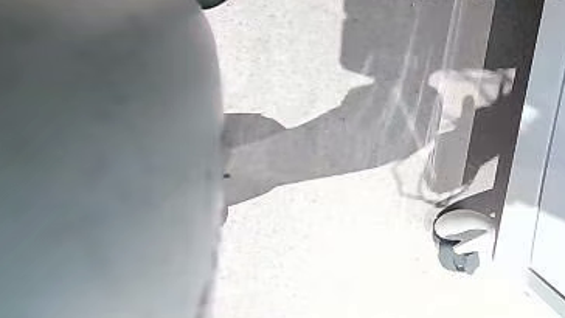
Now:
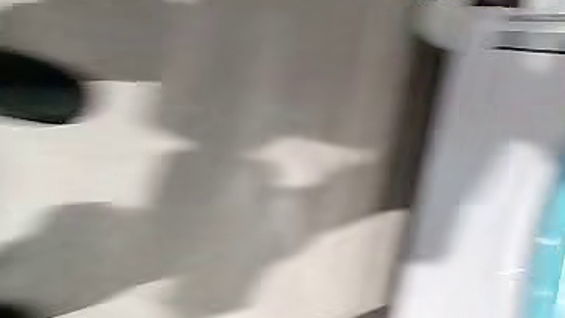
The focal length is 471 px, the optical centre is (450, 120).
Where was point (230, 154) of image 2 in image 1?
[349, 45]
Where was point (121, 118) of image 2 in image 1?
[255, 13]
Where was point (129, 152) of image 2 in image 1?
[265, 45]
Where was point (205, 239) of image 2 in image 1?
[336, 124]
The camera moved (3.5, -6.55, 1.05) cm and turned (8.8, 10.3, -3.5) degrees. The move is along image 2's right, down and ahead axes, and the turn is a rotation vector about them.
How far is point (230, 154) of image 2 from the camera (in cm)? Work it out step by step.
Match in image 1: (349, 45)
Lens distortion: small
Corrected for the turn = (349, 45) rotated by (-8.8, -10.3, 3.5) degrees = (261, 107)
Parallax in y = 107 − 154 = -47 px
Pixels from centre = 107 − 120 = -13 px
Depth = (focal length × move down − pixels from centre × move ahead) ÷ parallax = (471 × (-6.55) − (-13) × 1.05) ÷ (-47) = (-3085.05 − (-13.65)) ÷ (-47) = -3071.4 ÷ (-47) = 65.3 cm
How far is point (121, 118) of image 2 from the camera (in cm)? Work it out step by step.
Match in image 1: (255, 13)
Lens distortion: too large to triangulate
Estimated depth ≈ 58.6 cm
